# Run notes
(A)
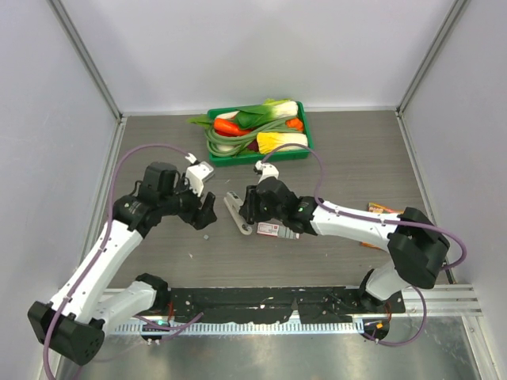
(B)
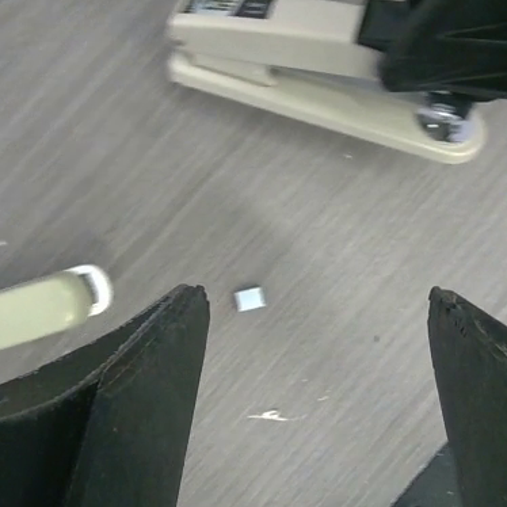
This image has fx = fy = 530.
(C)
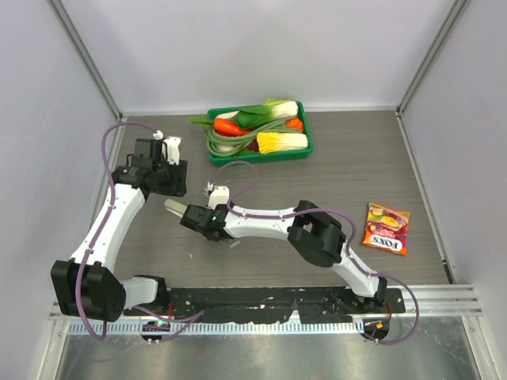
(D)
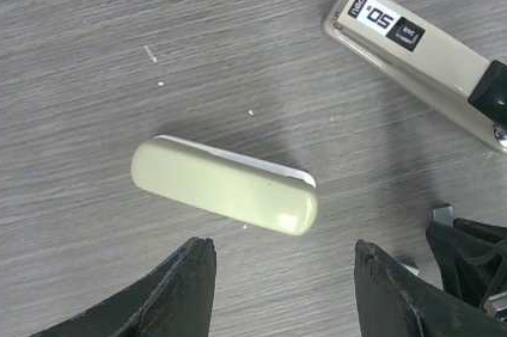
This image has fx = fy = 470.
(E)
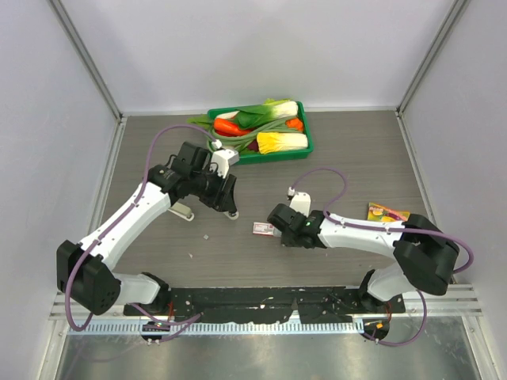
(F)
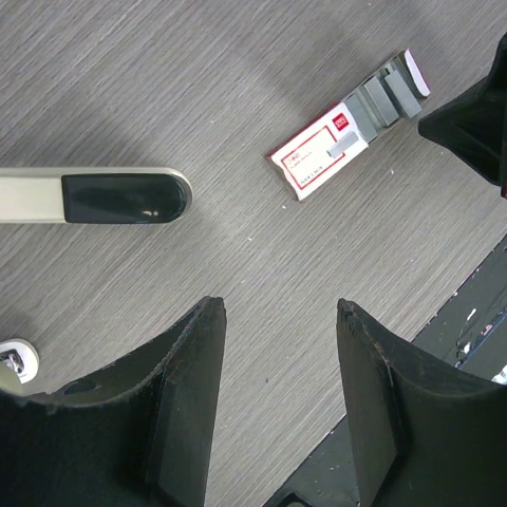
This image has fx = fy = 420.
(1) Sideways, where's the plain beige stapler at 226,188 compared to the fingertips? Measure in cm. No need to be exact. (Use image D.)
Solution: 3 to the left
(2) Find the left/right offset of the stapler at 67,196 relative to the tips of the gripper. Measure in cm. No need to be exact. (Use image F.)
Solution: 11 to the left
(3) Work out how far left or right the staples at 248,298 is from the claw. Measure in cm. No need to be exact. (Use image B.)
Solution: 4 to the left
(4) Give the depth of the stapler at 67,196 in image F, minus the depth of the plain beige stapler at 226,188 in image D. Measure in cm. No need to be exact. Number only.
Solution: -3
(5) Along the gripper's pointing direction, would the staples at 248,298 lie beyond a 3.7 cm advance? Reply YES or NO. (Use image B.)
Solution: YES
